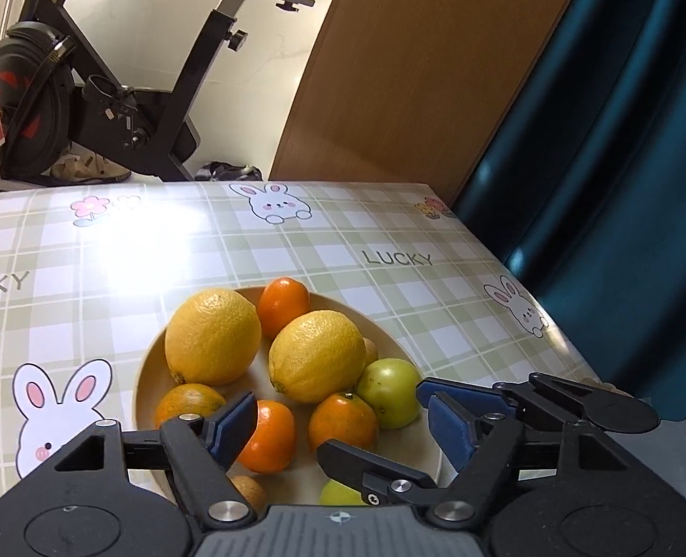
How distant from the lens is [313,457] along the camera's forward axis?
216mm

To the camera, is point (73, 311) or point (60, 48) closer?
point (73, 311)

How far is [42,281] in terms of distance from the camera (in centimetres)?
23.2

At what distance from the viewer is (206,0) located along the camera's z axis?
0.860m

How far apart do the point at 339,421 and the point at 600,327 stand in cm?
41.7

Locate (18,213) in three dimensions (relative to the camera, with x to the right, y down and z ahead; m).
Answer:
(-0.310, -0.070, 0.266)

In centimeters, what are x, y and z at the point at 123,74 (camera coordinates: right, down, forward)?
(-70.6, -68.3, 97.1)

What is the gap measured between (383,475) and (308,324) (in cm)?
12.0

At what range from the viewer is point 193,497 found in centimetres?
5.9

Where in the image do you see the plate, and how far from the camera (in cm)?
(143, 397), 18.4 cm

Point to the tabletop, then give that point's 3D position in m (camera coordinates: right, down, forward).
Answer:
(66,248), at (-0.234, -0.030, 0.264)

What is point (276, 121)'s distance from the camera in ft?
3.694

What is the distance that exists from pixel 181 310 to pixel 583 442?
0.665 feet

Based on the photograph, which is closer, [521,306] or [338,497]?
[338,497]

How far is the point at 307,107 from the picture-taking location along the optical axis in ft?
1.788

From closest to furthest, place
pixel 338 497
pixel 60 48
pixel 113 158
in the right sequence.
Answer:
pixel 338 497 < pixel 60 48 < pixel 113 158

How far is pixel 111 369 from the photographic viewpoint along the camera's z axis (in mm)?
210

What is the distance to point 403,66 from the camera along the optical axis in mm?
496

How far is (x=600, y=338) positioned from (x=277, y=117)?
1.057m
